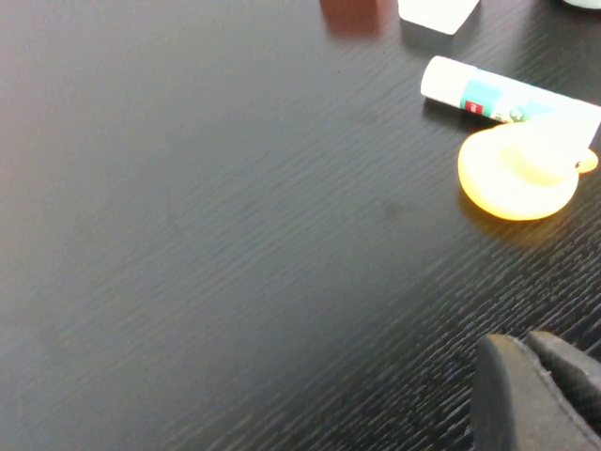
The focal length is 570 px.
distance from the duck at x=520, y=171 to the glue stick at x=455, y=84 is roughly 6 cm
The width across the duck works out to 5 cm.
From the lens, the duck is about 23 cm away.
